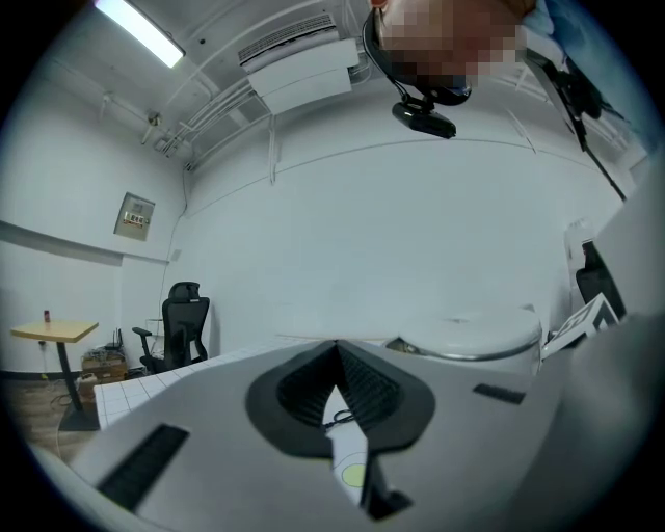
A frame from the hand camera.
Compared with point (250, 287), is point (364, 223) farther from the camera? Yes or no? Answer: No
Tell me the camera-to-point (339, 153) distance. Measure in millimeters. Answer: About 1105 millimetres
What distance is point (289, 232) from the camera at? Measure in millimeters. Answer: About 1112 millimetres
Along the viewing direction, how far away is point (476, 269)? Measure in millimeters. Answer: About 737 millimetres
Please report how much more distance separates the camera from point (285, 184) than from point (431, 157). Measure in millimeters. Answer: About 304 millimetres
